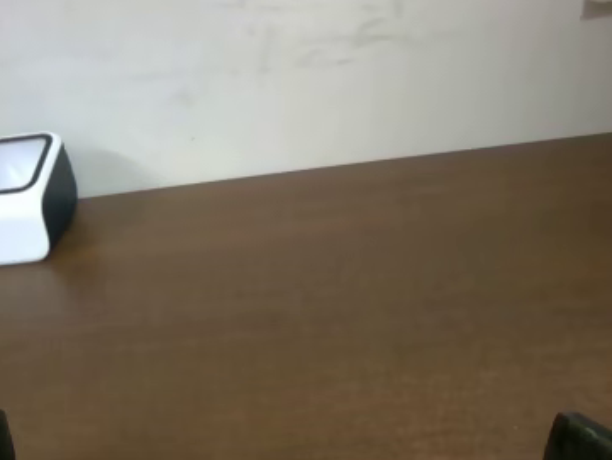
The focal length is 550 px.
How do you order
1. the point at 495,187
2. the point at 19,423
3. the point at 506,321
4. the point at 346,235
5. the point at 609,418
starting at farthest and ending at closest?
1. the point at 495,187
2. the point at 346,235
3. the point at 506,321
4. the point at 19,423
5. the point at 609,418

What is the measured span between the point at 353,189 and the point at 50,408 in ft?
1.145

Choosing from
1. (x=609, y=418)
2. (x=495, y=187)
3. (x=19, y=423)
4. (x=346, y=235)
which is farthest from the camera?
(x=495, y=187)

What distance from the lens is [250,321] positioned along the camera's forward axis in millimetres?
398

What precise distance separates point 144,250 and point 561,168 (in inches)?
16.35

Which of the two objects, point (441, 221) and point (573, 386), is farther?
point (441, 221)

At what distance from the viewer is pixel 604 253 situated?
428mm

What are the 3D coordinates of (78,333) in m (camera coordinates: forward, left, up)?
(0.405, 0.171, -0.078)

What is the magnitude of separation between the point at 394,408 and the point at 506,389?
66 millimetres

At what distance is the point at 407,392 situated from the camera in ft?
1.067

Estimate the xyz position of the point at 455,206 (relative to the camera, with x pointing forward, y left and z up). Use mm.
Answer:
(516, -137, 22)

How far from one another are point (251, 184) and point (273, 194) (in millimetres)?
40

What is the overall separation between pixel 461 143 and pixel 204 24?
12.07 inches

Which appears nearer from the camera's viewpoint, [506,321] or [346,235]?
[506,321]

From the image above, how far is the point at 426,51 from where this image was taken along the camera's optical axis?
0.575 meters

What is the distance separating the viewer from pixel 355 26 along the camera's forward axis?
1.832 ft

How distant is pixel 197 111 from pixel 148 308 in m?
0.250

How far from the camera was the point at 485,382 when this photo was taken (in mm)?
327

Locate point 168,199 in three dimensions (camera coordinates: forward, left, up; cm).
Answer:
(59.6, 15.1, 3.3)

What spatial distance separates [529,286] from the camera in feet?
1.324

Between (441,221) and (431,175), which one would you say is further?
(431,175)

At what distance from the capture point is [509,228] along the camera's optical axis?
1.554ft

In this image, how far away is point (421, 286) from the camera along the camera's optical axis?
0.416 metres
